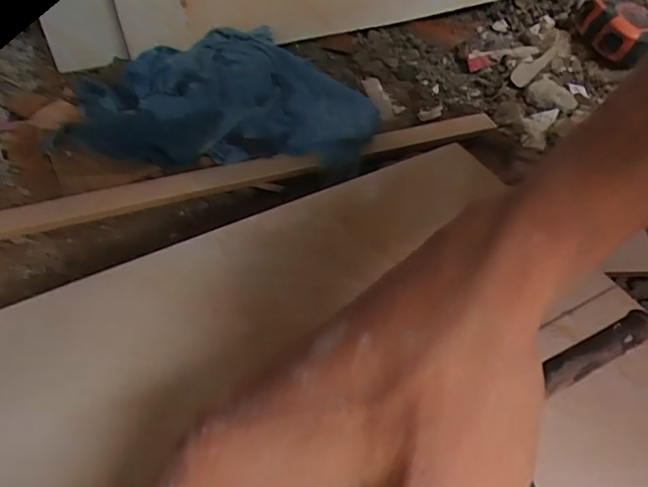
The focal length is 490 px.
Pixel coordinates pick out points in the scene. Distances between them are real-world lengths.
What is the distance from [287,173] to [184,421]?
247 millimetres

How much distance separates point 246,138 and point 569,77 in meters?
0.416

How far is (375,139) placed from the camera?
45.6 centimetres

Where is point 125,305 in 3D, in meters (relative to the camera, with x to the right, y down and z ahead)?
(-0.109, 0.034, 0.269)

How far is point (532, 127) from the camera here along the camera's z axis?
49.4cm

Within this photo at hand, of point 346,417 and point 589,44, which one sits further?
point 589,44

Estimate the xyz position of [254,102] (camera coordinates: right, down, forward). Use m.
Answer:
(-0.058, -0.117, 0.410)

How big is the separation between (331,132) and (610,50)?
395mm

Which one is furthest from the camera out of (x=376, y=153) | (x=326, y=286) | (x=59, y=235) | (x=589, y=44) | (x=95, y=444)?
(x=589, y=44)

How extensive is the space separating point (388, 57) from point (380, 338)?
1.646 ft

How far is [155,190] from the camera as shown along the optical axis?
1.319ft

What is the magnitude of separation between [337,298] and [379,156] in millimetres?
214

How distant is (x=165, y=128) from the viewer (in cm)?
41.0

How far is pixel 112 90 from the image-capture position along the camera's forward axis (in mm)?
442

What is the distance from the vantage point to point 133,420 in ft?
0.758

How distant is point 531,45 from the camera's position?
1.979 feet

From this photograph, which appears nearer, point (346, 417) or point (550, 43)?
point (346, 417)

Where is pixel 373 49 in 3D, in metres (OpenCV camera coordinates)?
(0.057, -0.226, 0.575)

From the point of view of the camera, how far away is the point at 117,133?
1.353ft

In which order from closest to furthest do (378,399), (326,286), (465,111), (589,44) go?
(378,399) → (326,286) → (465,111) → (589,44)

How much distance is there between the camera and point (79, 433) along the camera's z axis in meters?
0.226

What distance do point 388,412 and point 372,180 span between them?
23.8cm

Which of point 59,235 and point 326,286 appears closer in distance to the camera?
point 326,286
